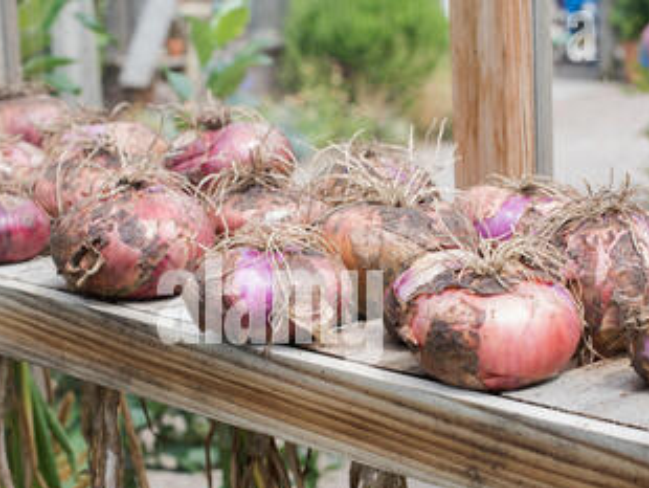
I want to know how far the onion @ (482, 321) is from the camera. Close to 36.8 in.
